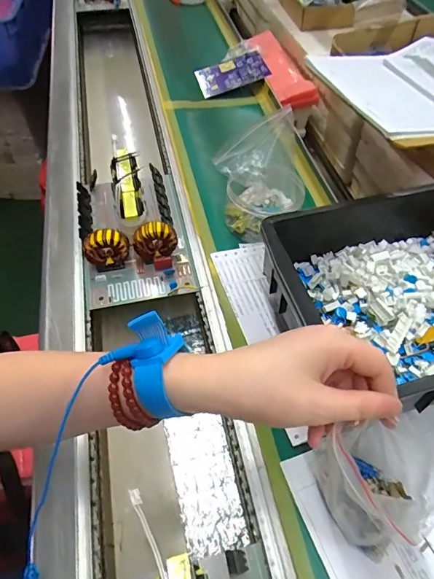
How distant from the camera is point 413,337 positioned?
1.332 ft

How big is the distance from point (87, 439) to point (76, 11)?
3.389 ft

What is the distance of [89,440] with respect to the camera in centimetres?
39.1

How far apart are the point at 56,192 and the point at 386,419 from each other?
1.664ft

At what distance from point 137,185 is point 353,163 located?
39.1cm

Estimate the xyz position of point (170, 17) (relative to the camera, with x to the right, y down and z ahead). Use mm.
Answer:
(-114, -670, 1037)

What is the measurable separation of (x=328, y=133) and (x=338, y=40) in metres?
0.155

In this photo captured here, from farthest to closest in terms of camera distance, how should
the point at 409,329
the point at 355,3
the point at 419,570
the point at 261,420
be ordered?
the point at 355,3
the point at 409,329
the point at 419,570
the point at 261,420

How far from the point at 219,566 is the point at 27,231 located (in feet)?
5.598

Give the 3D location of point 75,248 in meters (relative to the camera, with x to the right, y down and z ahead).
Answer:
(-0.172, -0.050, 0.510)

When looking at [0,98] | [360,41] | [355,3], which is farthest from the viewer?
[0,98]

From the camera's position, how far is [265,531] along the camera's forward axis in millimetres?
345

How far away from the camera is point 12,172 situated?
1.565 meters

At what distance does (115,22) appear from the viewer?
3.612ft

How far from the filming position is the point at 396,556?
33.3 cm

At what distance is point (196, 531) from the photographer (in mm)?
433

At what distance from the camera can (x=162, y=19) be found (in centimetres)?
104.6

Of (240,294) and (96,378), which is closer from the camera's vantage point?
(96,378)

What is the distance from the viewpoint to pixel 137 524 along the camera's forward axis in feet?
1.458

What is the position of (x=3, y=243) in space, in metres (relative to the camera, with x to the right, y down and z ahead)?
(-0.902, -0.195, 1.772)

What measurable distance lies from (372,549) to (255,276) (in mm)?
289

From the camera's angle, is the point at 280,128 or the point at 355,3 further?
the point at 355,3

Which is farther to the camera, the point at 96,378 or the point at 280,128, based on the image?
the point at 280,128
